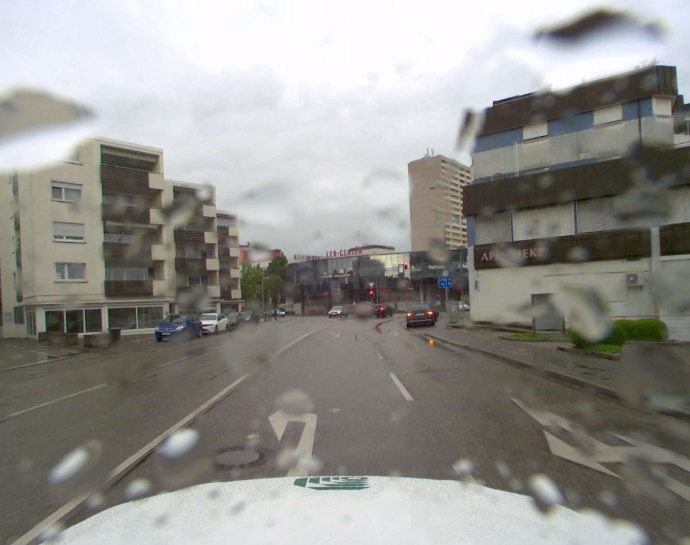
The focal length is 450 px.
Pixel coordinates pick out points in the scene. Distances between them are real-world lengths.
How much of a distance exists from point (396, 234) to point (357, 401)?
21.0 metres

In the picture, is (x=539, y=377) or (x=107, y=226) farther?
(x=107, y=226)

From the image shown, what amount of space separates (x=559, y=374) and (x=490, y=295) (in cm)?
2156

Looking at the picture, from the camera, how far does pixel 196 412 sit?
637 centimetres

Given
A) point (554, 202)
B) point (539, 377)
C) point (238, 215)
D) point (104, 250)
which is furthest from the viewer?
point (238, 215)

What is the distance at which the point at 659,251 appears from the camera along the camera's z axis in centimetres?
2558

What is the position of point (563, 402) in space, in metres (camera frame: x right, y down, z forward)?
(3.31, 1.97, 6.96)

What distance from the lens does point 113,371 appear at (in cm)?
1214

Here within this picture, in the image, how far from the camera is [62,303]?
29796 mm

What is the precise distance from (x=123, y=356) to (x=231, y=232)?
44175mm

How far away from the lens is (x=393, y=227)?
89.5ft

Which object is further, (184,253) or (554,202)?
(184,253)

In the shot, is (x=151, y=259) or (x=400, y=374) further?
(x=151, y=259)

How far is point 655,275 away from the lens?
1008 inches

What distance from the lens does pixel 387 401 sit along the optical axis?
706 cm

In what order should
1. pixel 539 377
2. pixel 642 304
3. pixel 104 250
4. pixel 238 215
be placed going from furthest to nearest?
pixel 238 215
pixel 104 250
pixel 642 304
pixel 539 377

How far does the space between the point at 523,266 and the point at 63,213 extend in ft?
101

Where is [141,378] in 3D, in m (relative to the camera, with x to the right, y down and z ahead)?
(-4.93, 2.50, 10.52)

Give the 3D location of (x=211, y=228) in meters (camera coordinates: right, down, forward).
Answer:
(-14.41, -4.59, 48.32)

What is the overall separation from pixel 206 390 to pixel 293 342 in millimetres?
10708

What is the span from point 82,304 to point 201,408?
29.2 meters

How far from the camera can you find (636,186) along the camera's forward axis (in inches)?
1031

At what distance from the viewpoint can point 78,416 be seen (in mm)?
6533
